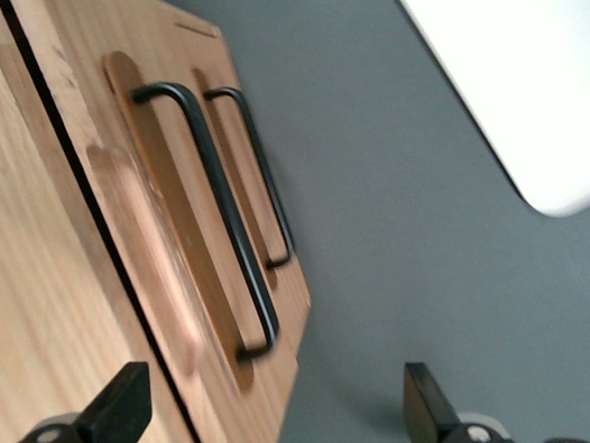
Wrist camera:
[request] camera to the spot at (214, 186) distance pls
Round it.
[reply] 24 centimetres
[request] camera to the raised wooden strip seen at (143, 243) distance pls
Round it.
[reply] 20 centimetres
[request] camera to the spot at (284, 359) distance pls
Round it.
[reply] 37 centimetres
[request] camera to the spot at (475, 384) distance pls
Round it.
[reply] 54 centimetres
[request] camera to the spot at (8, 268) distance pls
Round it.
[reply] 19 centimetres
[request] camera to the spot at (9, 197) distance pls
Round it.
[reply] 18 centimetres
